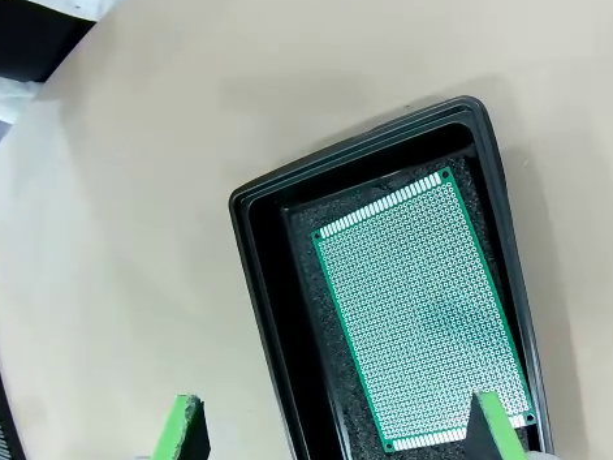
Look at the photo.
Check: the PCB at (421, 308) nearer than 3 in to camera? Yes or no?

No.

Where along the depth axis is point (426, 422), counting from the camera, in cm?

20.7 cm.

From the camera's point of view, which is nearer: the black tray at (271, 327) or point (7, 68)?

The black tray at (271, 327).

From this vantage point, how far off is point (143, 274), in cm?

34.3 cm.

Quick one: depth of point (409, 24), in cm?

22.0 cm.

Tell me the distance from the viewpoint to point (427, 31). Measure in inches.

8.5 in.

